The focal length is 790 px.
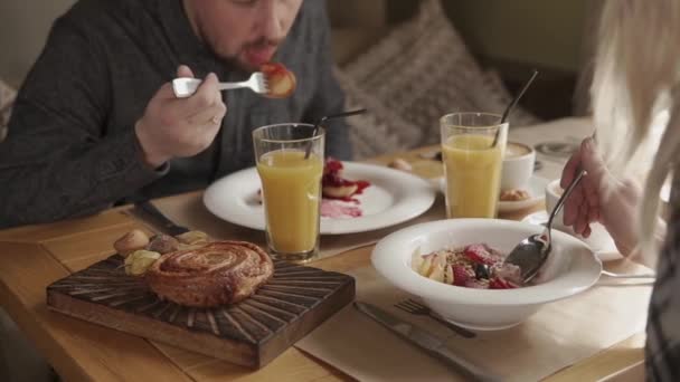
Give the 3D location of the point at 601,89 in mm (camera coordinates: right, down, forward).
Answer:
(297, -115, 901)

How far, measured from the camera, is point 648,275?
1.09m

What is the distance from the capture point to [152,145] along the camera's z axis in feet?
4.39

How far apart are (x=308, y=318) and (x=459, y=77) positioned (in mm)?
2310

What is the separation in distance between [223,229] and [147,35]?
59 cm

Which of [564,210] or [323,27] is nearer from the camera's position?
[564,210]

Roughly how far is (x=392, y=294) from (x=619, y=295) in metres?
0.30

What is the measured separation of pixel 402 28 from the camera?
317cm

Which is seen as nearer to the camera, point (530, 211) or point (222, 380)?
point (222, 380)

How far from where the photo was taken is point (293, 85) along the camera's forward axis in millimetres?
1574

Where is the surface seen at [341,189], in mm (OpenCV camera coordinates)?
(3, -3, 1409)

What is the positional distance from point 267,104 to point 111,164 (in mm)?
551

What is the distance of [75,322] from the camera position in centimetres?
99

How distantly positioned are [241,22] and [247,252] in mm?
679

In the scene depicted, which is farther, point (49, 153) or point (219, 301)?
point (49, 153)

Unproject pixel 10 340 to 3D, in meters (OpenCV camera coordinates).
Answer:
(-0.64, 0.29, 1.53)

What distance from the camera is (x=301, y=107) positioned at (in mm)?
2002

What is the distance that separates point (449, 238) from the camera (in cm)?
110

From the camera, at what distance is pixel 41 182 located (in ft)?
4.57

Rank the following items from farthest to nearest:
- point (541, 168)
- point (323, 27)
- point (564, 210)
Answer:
point (323, 27) > point (541, 168) > point (564, 210)

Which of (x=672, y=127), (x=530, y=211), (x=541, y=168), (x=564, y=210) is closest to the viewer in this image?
(x=672, y=127)

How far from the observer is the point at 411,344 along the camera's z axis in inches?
36.1

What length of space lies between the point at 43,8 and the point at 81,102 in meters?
0.87
